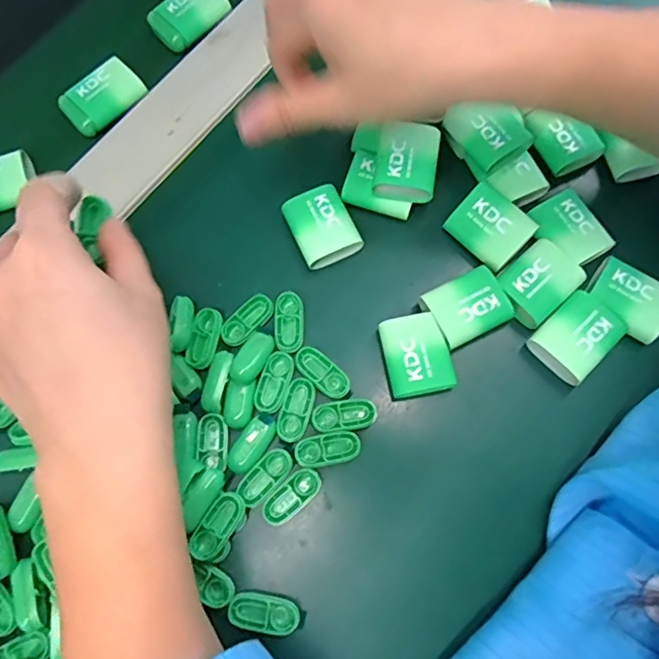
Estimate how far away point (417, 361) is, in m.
0.280
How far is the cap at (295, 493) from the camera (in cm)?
27.3
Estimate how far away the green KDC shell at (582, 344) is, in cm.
29.1
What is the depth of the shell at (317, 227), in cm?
31.0
